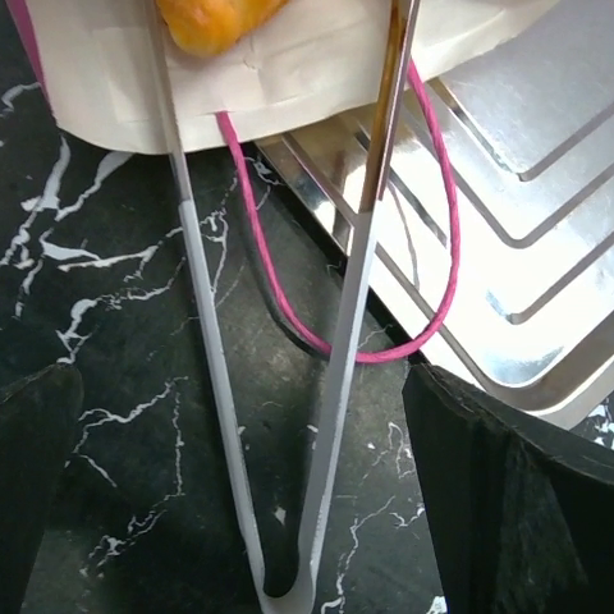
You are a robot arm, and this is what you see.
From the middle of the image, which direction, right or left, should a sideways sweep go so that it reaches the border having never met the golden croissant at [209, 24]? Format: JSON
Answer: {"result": "right"}
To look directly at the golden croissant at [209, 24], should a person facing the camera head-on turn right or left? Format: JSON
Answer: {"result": "right"}
